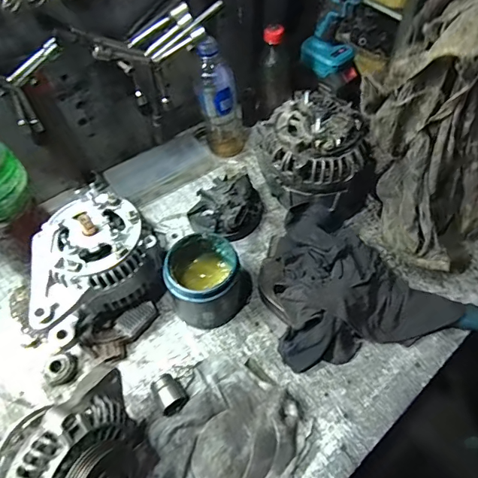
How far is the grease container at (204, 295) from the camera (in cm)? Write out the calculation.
Endpoints: (206, 234), (206, 330)
Real size ≈ 12.6 cm
Size in pixels = 330 - 234 = 96 px
Focal length ≈ 420 px
Distance = focal length · real size / size in pixels = 420 · 12.6 / 96 = 55.1 cm
